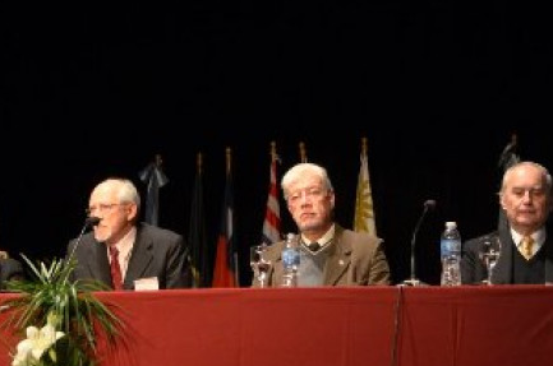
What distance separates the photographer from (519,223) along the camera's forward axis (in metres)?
4.68

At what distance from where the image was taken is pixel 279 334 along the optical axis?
382cm

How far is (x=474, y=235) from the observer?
23.0 ft

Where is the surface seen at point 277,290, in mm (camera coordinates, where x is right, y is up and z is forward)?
(3, -305, 3835)

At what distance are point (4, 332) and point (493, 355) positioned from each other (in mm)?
1438

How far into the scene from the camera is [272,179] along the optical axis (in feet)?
24.2

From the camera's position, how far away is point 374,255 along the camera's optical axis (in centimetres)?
470

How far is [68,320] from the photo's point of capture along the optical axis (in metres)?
3.94

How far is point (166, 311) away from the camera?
3913 millimetres

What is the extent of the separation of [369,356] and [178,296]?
0.59 meters

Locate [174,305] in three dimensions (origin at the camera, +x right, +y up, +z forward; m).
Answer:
(-0.30, -0.36, 3.91)

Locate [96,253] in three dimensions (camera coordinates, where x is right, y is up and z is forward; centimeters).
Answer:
(-69, -27, 511)

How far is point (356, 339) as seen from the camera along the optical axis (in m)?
3.76

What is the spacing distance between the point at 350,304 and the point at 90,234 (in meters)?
1.76

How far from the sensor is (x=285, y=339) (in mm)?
3813
